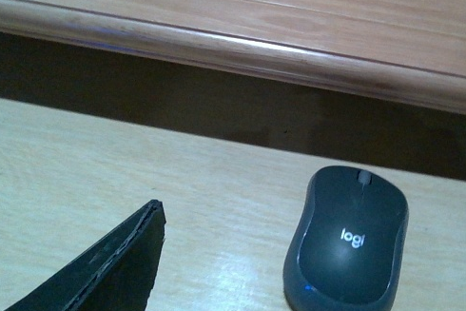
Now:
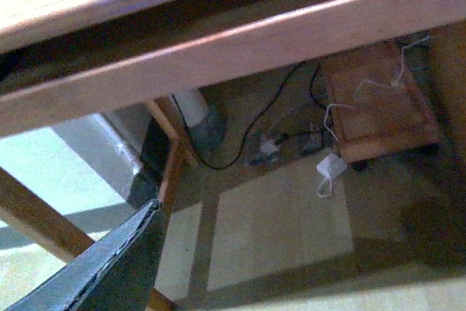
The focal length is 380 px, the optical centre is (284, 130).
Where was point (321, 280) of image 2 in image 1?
out of view
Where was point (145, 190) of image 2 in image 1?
hidden
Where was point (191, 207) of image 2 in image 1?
hidden
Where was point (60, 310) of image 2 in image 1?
on the gripper
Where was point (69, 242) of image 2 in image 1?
out of view
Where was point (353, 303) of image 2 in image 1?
out of view
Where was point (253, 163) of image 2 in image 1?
hidden
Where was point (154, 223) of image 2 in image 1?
on the gripper
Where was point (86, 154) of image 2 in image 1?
hidden
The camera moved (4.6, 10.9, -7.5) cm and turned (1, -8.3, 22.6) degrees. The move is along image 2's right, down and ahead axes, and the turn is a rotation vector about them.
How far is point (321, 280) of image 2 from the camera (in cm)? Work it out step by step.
In image 1: out of view, so can't triangulate
Depth by eye ≈ 93.0 cm
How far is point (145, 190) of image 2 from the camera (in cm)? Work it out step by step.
In image 1: hidden, so can't triangulate
Depth by eye ≈ 118.2 cm
